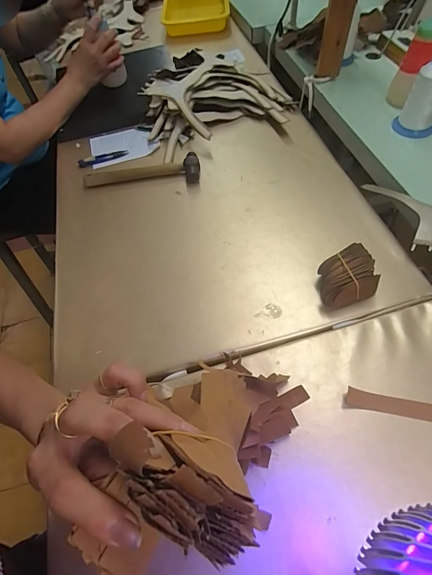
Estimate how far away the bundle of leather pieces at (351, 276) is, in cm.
44.4
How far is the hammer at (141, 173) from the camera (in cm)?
61.0
